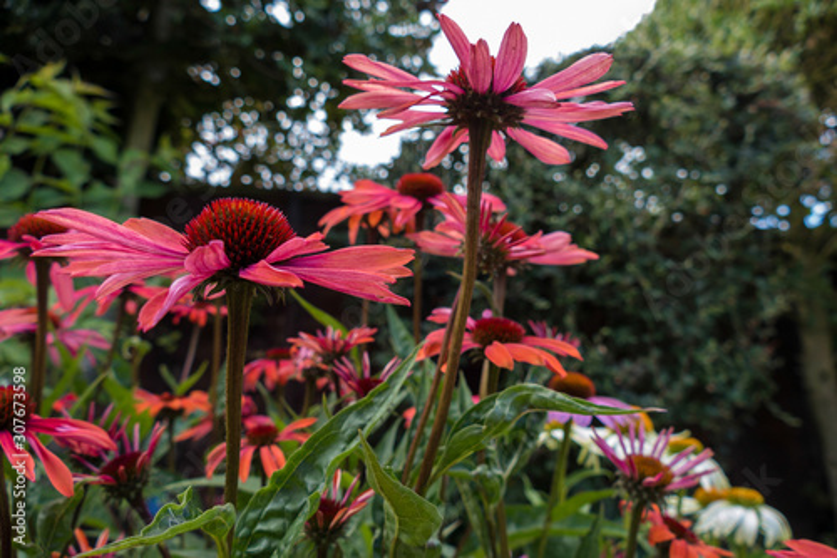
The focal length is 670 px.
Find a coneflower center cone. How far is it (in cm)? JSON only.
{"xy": [240, 230], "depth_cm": 20.7}
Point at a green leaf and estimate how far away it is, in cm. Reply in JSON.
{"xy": [506, 418], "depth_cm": 20.9}
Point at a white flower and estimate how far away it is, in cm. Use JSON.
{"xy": [744, 518], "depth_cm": 52.4}
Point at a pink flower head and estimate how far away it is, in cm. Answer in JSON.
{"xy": [218, 255], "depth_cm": 17.9}
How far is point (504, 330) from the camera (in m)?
0.276
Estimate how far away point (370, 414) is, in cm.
21.2
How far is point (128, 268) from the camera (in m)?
0.182
